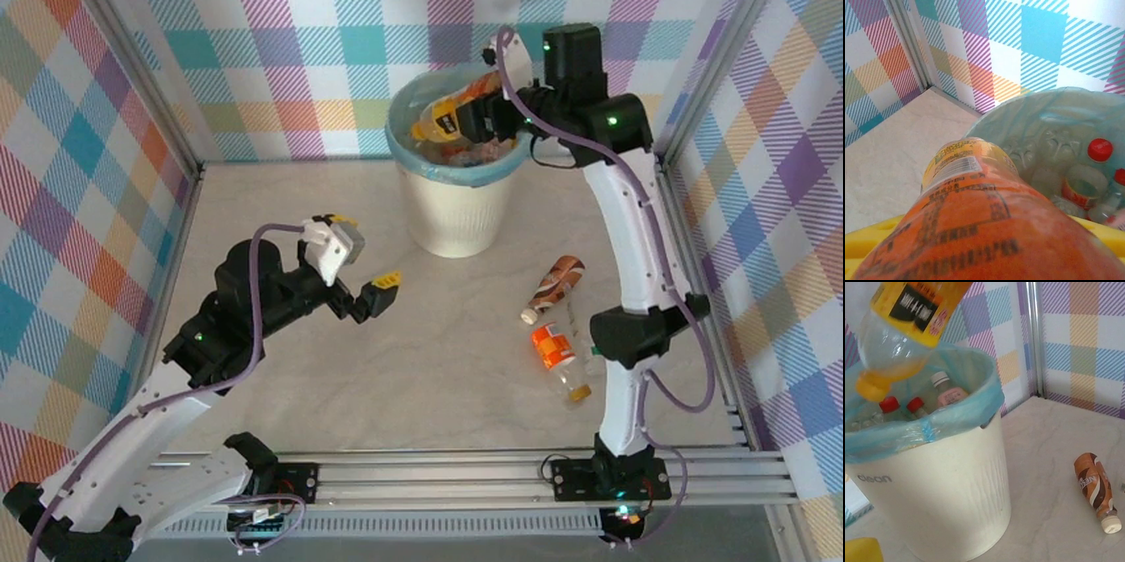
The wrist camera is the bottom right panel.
How far off is the bin at [935, 504] from the hand's fingertips?
Answer:
30 centimeters
How far off is the brown bottle at [1094, 487] from the hand's fingertips?
Answer:
44 centimeters
